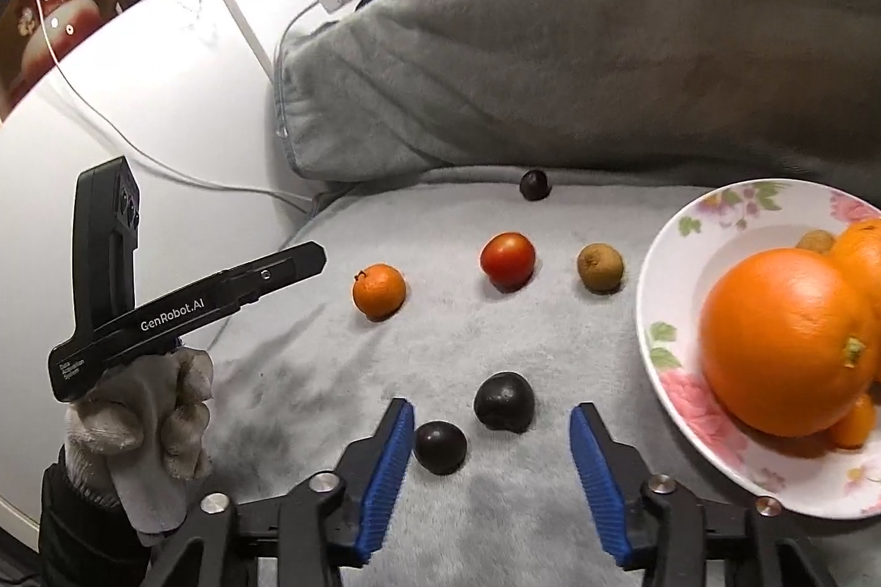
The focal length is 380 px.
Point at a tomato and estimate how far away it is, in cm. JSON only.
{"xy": [507, 260], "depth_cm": 21.8}
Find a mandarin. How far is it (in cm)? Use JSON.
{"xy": [378, 290], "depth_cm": 24.5}
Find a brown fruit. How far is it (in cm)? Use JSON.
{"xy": [601, 268], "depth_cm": 19.1}
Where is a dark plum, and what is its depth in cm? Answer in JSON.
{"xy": [536, 184], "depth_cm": 27.5}
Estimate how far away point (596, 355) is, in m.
0.178
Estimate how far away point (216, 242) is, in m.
0.346
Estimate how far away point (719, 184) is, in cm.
22.1
